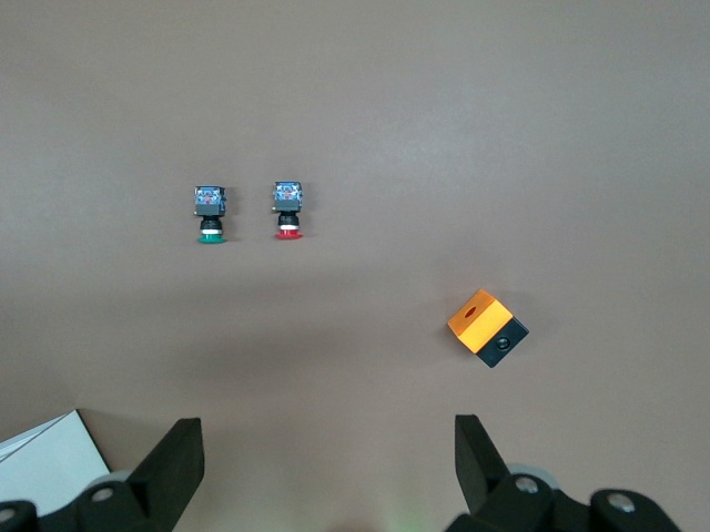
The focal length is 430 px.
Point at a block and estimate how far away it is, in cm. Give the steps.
Location: (486, 327)
Edges: (465, 306), (509, 350)
Size in the image = √((509 − 465)² + (350 − 306)²) = 62 px
Real size ≈ 8.6 cm
Depth = focal length × real size / size in the image = 430 × 8.6 / 62 = 59.6 cm
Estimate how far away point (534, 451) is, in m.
0.673
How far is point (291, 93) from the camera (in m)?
0.594
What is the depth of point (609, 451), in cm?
67.1
